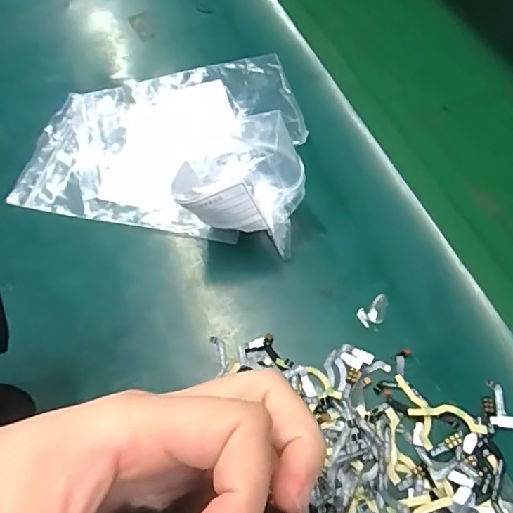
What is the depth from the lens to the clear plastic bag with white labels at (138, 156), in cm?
33.3
